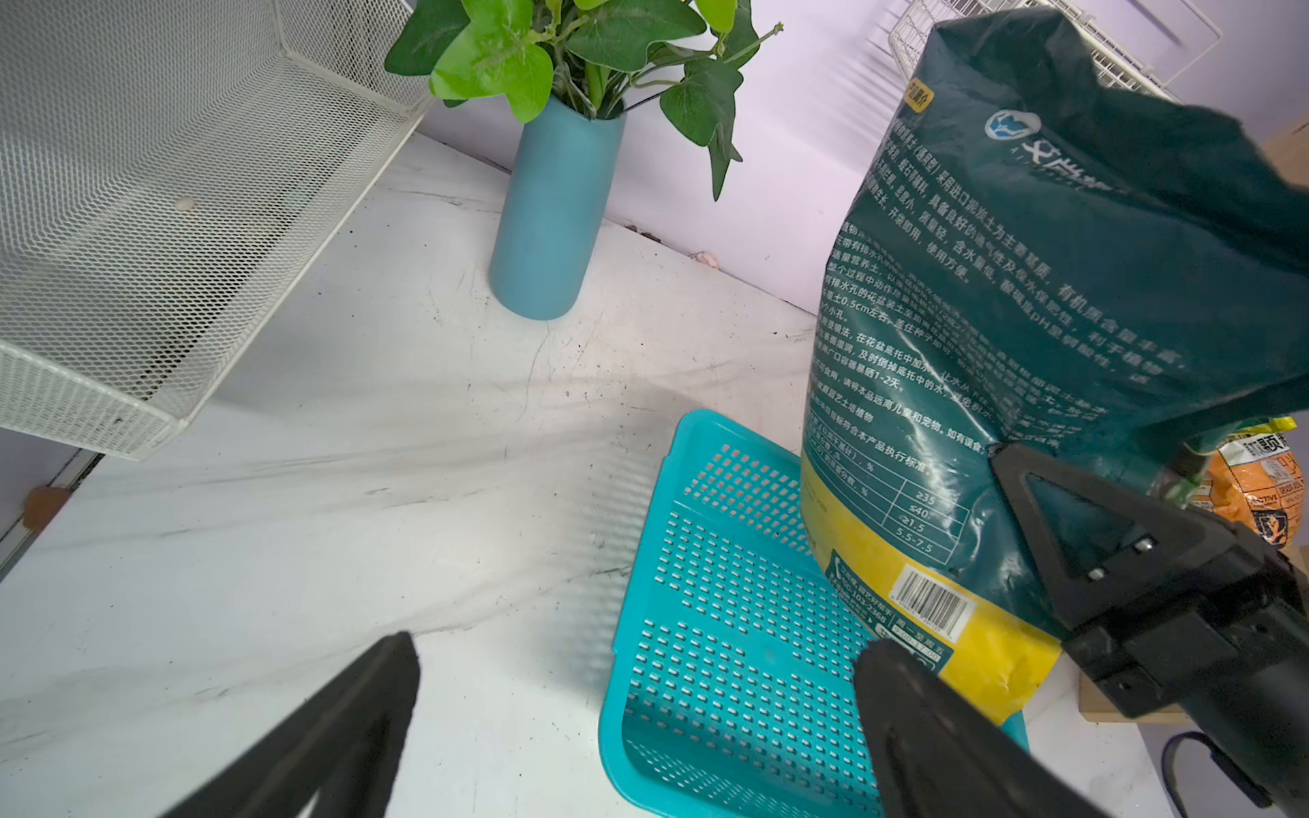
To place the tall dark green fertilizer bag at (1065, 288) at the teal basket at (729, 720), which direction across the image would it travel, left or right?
left
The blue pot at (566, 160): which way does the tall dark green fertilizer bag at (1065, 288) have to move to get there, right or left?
left
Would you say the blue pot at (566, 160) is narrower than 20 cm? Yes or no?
Yes.
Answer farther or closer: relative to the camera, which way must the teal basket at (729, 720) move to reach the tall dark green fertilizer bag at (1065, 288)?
closer
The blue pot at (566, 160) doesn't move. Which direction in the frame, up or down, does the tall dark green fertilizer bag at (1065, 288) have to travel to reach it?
up
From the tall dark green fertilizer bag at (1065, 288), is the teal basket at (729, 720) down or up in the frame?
down
